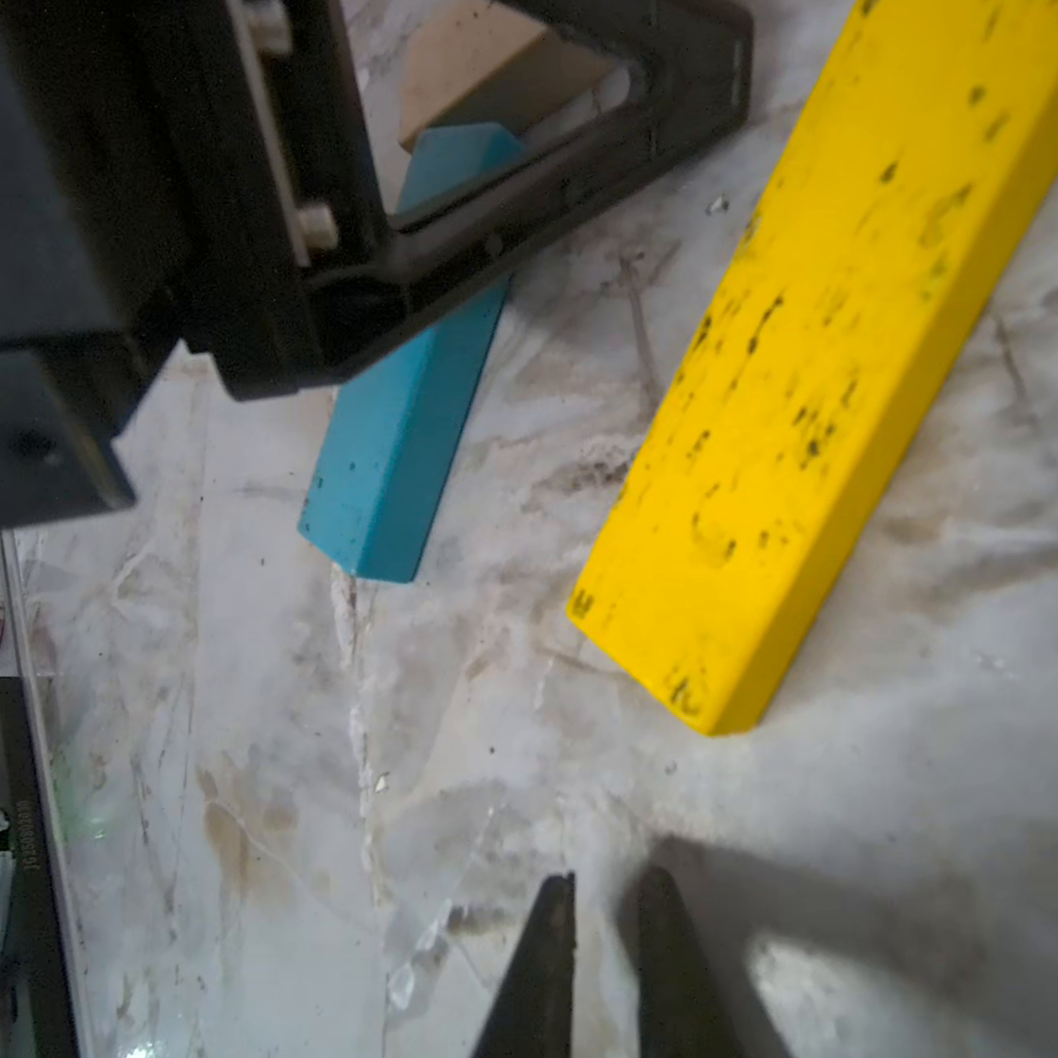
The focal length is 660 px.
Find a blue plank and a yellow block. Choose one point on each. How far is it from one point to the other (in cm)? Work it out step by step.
Blue plank: at (398, 423), depth ≈ 13.4 cm
Yellow block: at (964, 77), depth ≈ 7.5 cm
Offset across the image ≈ 8.8 cm
Depth offset = 13.4 − 7.5 = 5.9 cm
Distance = √(offset across the image² + depth offset²) = √(8.8² + 5.9²) = 10.6 cm
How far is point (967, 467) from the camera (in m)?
0.08
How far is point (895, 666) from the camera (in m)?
0.08
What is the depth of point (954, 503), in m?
0.08
